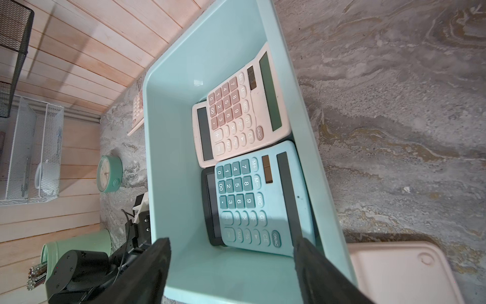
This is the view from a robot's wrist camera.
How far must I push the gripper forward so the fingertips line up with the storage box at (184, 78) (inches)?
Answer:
9.5 in.
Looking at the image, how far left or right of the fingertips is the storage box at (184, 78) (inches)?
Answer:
3.3 in left.
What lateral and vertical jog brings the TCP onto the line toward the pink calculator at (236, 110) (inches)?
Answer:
0.1 in right, 0.9 in up.
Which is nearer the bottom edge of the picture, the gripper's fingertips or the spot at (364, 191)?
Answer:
The gripper's fingertips.
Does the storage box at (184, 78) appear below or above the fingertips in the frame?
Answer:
Above.
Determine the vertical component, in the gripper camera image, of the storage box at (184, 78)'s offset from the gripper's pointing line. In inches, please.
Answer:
2.4 in up.
